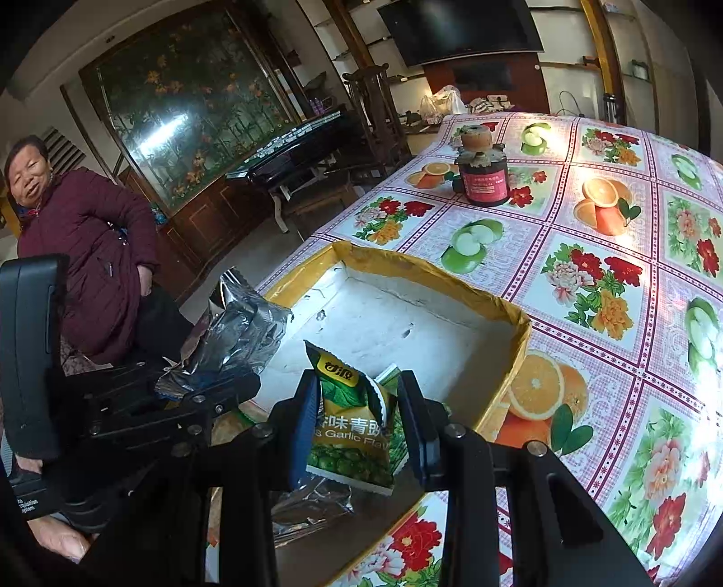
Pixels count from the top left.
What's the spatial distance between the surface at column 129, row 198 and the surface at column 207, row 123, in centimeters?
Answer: Best guess: 227cm.
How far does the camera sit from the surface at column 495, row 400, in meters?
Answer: Maybe 0.12m.
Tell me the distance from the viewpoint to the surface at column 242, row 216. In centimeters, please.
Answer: It's roughly 259cm from the lens.
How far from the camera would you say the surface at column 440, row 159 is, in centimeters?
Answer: Depth: 39cm.
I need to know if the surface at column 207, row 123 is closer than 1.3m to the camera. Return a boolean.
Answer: False
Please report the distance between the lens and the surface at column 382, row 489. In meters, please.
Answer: 0.10m or so.
